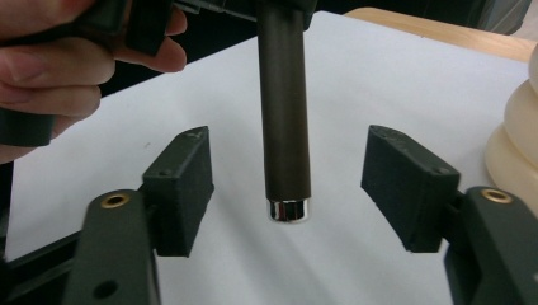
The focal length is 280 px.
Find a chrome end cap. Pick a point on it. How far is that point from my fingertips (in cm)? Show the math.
Where the fingertips would meet: at (290, 168), depth ~ 11.2 cm
Chrome end cap: at (288, 210), depth ~ 10.6 cm
Forward = object depth - fingertip depth = 10.6 - 11.2 = -0.6 cm
Right of the fingertips ~ -0.1 cm
Down from the fingertips ~ 1.6 cm
Straight-line distance = sqrt(forward**2 + right**2 + down**2) = sqrt((-0.6)**2 + (-0.1)**2 + 1.6**2) = 1.7 cm
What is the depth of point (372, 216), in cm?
18.9
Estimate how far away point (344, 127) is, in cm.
25.9
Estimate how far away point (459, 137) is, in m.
0.227
